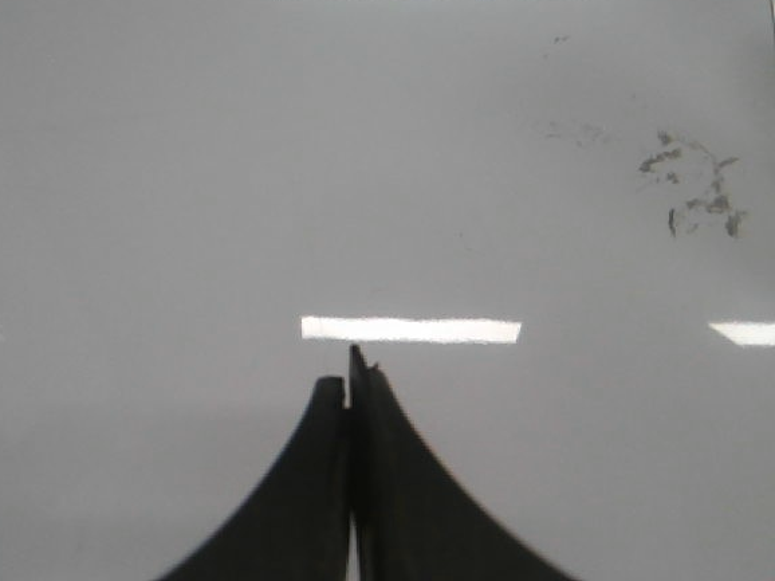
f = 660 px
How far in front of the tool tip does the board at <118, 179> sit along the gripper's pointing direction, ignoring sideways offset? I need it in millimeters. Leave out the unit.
251
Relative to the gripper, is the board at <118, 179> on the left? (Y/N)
Y
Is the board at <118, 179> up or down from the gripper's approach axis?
down
